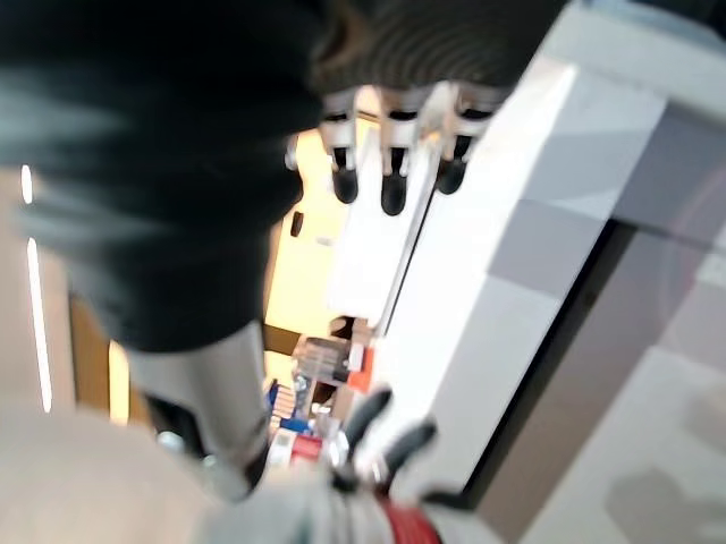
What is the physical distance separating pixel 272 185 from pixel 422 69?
4.4 centimetres

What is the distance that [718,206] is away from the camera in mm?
195

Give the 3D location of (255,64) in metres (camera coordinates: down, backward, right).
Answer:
(-0.031, -0.050, -0.013)

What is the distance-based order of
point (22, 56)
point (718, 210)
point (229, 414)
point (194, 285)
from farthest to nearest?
point (718, 210), point (229, 414), point (194, 285), point (22, 56)

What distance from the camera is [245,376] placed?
87mm

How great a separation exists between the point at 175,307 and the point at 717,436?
0.358 meters

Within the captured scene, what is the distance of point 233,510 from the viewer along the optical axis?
0.130 meters

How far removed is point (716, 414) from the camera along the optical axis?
243 millimetres

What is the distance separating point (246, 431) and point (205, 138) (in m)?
0.077

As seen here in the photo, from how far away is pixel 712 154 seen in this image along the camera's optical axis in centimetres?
18.5

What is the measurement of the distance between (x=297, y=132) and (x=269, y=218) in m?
0.016

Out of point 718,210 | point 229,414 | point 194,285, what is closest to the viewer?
point 194,285

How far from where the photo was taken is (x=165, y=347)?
73 mm

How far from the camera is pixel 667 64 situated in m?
0.170

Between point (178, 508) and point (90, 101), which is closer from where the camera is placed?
point (90, 101)

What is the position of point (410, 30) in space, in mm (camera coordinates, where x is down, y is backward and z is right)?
(-46, -64, 11)

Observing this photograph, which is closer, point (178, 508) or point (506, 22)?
point (506, 22)

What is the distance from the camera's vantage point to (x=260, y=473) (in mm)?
110

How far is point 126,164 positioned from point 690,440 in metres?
0.361

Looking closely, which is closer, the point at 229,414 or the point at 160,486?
the point at 229,414

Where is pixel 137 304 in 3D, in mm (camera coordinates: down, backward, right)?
(3, -64, -37)

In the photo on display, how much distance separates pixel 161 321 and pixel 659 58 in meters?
0.241

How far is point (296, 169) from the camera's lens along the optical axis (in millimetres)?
69
